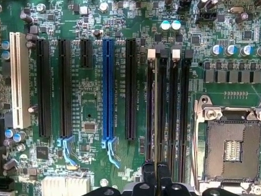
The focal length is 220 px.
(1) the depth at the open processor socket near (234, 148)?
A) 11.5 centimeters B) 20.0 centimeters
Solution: B
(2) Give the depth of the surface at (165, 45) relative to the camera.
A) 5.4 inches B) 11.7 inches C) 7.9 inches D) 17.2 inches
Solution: C
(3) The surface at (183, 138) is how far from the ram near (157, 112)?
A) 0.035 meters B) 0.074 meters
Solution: A
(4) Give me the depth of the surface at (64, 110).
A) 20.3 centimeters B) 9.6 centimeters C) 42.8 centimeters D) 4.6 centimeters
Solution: A
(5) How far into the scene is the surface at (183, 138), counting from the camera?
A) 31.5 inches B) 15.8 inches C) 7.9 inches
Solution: C
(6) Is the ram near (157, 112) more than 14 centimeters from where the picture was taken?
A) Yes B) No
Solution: A
